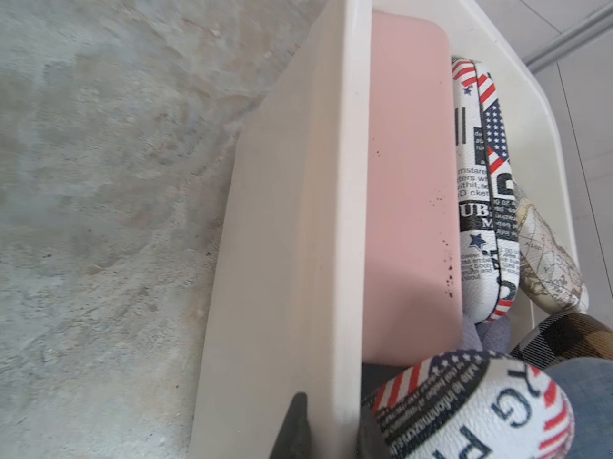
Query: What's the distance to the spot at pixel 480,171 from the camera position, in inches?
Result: 7 in.
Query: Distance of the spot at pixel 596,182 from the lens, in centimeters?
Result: It's 56 cm away.
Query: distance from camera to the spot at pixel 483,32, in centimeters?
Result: 21 cm from the camera.
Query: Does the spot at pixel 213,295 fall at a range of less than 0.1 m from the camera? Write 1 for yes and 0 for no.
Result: 0
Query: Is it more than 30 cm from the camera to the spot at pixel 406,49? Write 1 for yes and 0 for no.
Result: 0
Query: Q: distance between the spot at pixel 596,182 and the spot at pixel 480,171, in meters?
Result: Close to 0.58 m.
